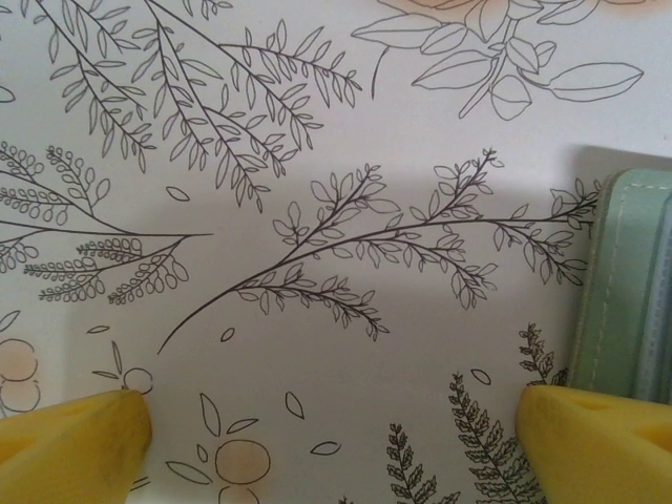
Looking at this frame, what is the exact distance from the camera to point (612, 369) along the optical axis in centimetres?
8.7

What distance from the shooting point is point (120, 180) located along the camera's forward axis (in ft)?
0.304

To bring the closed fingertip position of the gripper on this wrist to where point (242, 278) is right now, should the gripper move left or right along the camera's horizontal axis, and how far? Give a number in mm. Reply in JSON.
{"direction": "left", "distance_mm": 24}

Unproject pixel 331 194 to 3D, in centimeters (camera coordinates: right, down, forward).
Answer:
(-0.2, -1.3, 9.2)

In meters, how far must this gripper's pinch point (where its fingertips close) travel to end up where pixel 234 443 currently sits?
0.028

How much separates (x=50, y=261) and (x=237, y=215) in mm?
45

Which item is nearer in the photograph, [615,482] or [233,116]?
[615,482]

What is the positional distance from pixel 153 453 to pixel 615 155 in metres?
0.125

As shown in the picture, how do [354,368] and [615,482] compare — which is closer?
[615,482]

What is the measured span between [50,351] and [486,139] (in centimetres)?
11.1

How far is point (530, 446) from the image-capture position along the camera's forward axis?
88mm

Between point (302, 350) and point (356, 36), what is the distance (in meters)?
0.071

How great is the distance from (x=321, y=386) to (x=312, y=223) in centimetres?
3.7

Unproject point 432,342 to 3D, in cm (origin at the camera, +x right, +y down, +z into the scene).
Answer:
(2.1, 2.0, 9.2)

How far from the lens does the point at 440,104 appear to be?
0.297 ft

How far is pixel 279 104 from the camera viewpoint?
9.1 centimetres

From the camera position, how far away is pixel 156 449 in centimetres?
9.4

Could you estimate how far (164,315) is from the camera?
0.093 meters

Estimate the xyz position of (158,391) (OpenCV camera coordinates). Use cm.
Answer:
(-4.2, 3.2, 9.4)

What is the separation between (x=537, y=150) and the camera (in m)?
0.090

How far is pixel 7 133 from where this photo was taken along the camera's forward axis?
93 millimetres

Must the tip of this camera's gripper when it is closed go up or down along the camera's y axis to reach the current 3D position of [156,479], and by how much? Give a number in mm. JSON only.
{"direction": "down", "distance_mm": 19}

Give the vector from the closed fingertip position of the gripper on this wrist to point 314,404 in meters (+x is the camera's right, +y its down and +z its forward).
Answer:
(-0.008, 0.000, -0.001)
